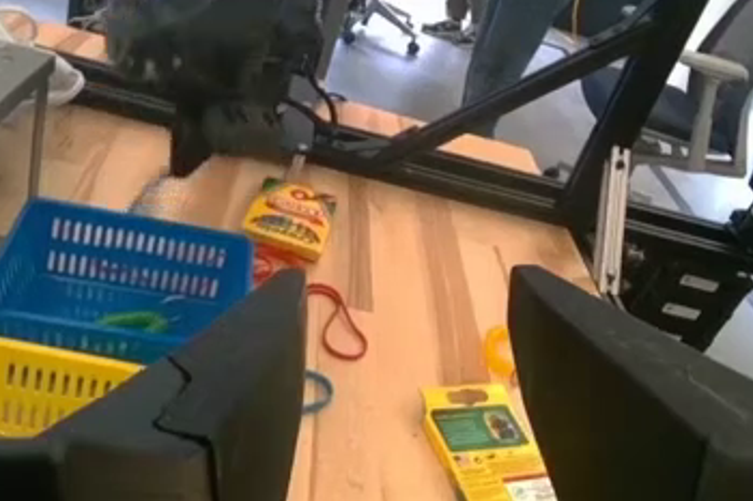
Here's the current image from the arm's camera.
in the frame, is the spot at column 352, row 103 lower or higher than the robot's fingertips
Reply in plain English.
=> In the frame, the spot at column 352, row 103 appears higher than the robot's fingertips.
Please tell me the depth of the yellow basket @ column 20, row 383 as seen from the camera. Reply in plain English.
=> About 36.1 cm.
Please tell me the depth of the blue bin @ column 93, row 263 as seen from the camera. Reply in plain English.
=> About 47.8 cm.
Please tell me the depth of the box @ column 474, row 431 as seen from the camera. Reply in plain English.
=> About 46.0 cm.
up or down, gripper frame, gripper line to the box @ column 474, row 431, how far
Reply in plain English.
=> About 26.3 cm down.
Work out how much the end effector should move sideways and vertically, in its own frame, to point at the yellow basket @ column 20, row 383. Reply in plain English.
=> The gripper should go 18.4 cm left and 17.2 cm down.
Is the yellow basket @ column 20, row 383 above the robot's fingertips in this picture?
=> No.
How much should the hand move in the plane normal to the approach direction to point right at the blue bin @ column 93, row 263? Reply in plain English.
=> In the end effector's frame, pointing the fingers straight at the blue bin @ column 93, row 263 calls for a shift of 19.0 cm left and 16.7 cm down.
